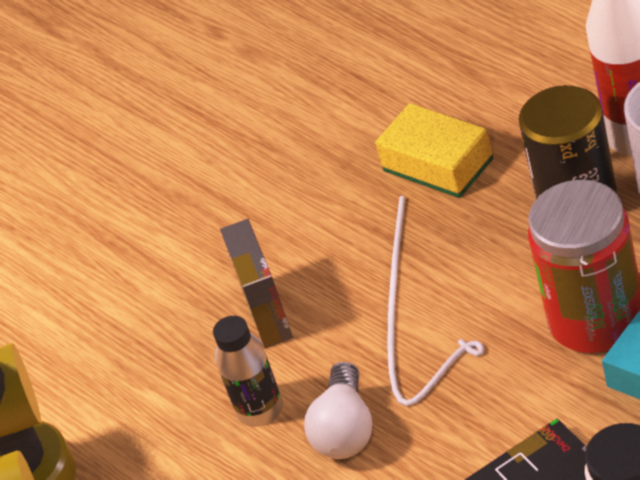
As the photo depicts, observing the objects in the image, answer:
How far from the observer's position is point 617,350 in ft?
6.334

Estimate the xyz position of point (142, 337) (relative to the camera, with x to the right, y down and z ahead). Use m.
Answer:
(-0.162, 0.089, 2.111)

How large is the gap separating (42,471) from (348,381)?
0.894ft

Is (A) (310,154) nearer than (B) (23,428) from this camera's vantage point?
No

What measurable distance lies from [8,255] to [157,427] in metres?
0.291

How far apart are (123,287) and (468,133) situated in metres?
0.351

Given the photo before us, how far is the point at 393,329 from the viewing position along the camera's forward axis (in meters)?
2.044

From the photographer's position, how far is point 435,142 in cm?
214.5

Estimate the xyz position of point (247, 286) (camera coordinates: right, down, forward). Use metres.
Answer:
(-0.063, 0.040, 2.010)

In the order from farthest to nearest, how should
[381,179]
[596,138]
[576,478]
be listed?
1. [381,179]
2. [596,138]
3. [576,478]

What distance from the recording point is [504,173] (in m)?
2.154

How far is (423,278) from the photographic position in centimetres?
208.4

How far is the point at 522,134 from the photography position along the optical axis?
2.039 m

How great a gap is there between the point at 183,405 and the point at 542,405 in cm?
32.1

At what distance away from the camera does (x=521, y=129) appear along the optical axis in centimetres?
203.5

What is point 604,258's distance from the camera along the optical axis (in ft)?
6.217

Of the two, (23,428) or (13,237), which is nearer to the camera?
(23,428)
